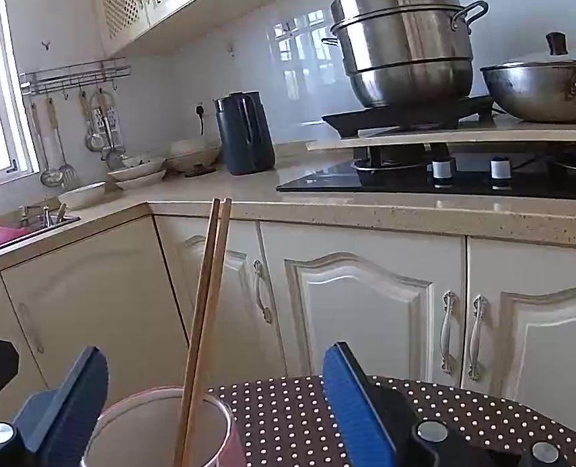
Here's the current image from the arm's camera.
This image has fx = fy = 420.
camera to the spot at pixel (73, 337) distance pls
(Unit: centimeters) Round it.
92
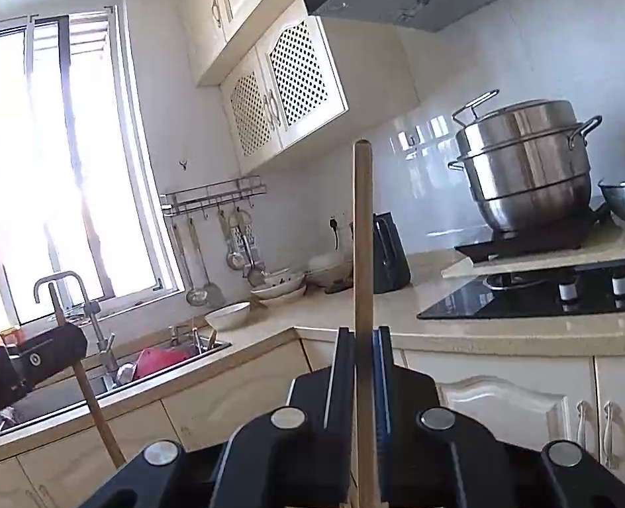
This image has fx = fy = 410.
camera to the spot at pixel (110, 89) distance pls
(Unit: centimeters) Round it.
155
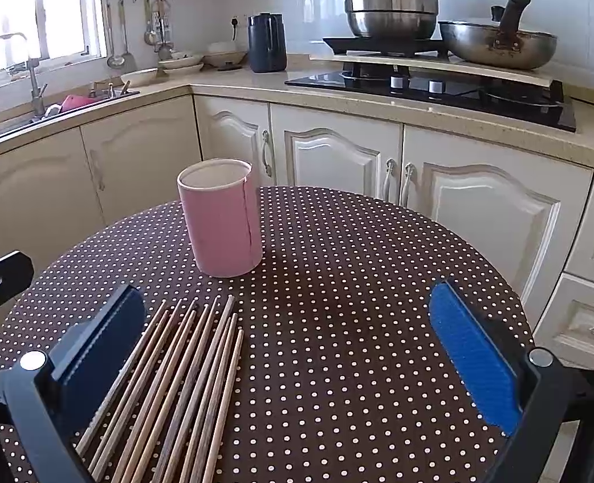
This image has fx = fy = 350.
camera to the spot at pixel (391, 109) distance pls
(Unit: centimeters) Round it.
68
